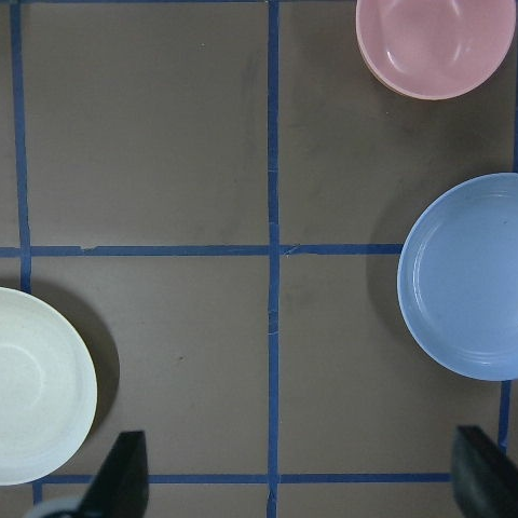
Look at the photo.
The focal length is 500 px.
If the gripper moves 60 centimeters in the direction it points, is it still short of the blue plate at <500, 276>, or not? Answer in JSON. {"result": false}
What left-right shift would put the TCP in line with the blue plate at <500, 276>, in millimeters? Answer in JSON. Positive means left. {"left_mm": -226}
